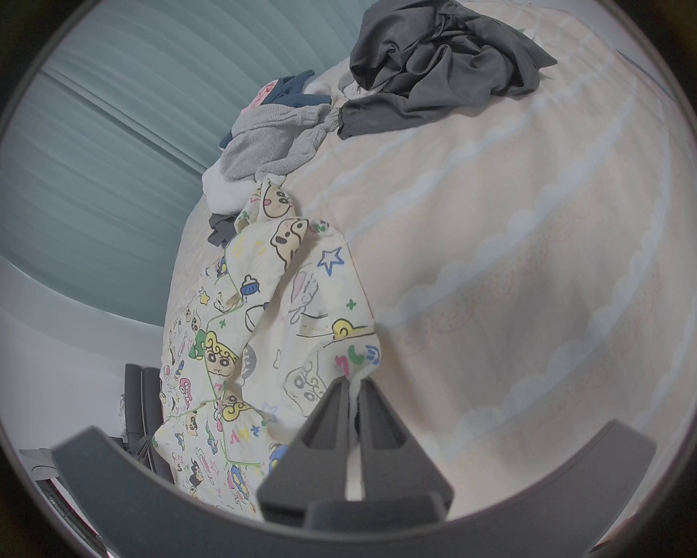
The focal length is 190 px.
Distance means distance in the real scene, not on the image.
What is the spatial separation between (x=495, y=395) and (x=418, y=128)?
23.7cm

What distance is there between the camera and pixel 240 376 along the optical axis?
153mm

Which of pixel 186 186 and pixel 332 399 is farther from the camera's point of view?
pixel 186 186

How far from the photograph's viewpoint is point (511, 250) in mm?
88

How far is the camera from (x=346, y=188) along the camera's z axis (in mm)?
180

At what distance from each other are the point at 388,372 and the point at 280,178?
0.291 metres

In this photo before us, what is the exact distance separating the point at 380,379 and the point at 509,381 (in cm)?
7.2

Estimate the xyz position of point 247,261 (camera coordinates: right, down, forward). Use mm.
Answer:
(-85, -15, 147)

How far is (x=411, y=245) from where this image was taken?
4.84 inches

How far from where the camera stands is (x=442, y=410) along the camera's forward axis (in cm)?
8.0

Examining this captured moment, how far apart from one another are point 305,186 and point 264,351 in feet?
0.650

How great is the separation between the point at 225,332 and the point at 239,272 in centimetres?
5.6

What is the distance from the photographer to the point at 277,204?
17.4cm

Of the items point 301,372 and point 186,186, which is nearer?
point 301,372

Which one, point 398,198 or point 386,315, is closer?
point 386,315

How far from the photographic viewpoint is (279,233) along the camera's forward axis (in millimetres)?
147

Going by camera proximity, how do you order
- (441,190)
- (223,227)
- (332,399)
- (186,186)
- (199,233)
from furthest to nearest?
(186,186) → (199,233) → (223,227) → (441,190) → (332,399)

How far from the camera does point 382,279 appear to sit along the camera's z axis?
12.5 centimetres

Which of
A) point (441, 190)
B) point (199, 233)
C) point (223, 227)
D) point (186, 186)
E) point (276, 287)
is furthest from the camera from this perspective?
point (186, 186)

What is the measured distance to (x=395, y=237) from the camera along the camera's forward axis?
0.430 feet

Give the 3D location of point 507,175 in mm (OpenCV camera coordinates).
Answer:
(115, -74, 98)

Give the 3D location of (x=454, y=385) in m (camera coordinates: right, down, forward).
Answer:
(0.057, 0.057, 0.083)

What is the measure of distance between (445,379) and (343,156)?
247 mm
